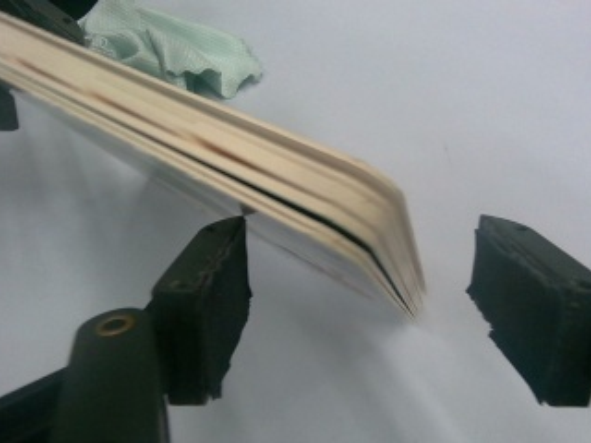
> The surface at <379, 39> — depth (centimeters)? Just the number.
29.9
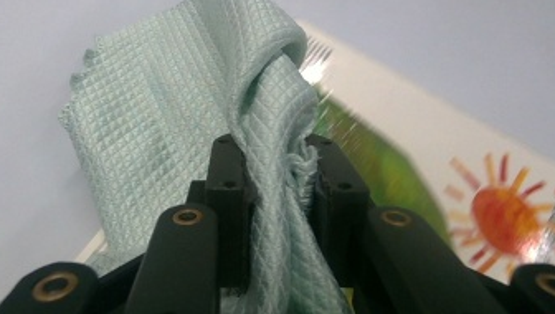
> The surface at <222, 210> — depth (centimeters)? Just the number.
7.7
